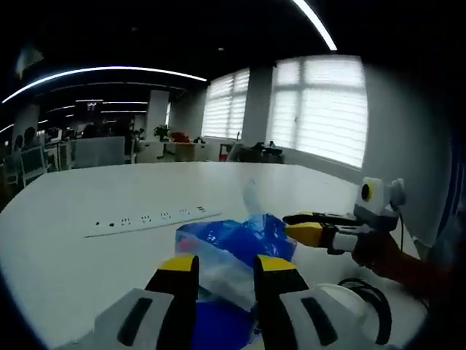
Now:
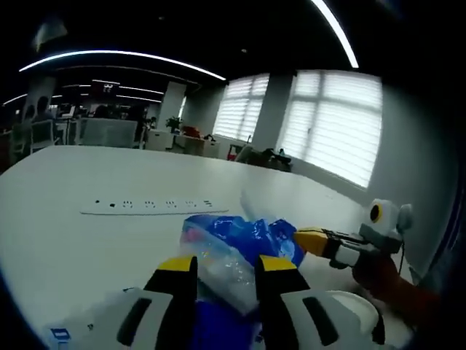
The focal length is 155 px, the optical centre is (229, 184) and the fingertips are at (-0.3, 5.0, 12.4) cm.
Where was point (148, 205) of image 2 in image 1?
[145, 220]
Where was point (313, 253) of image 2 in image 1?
[309, 245]
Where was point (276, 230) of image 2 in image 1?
[268, 228]
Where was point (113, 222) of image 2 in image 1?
[113, 241]
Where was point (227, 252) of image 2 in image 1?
[221, 257]
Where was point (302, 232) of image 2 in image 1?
[294, 226]
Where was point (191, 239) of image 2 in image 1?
[185, 248]
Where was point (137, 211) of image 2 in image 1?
[135, 227]
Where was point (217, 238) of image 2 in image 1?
[209, 243]
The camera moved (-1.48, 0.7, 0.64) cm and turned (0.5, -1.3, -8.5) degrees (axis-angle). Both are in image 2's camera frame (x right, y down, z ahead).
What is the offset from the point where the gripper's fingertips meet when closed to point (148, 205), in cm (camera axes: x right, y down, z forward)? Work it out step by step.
Match in image 1: (145, 220)
Lens distortion: too large to triangulate
Estimated depth ≈ 25.8 cm
Right of the camera ≈ -15.1 cm
Down from the camera ≈ 4.0 cm
Offset = (right, down, depth) - fingertips = (-15.1, 4.0, 25.8) - (-0.3, 5.0, 12.4) = (-14.8, -1.0, 13.4) cm
If I closed now, would that point be between the fingertips? no
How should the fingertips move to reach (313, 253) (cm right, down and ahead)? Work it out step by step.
Match in image 1: (309, 245)
Lens distortion: too large to triangulate
Estimated depth ≈ 16.3 cm
Right of the camera ≈ 10.7 cm
Down from the camera ≈ 8.8 cm
Offset = (right, down, depth) - fingertips = (10.7, 8.8, 16.3) - (-0.3, 5.0, 12.4) = (11.0, 3.8, 3.9) cm
If I closed now, would that point be between the fingertips? no
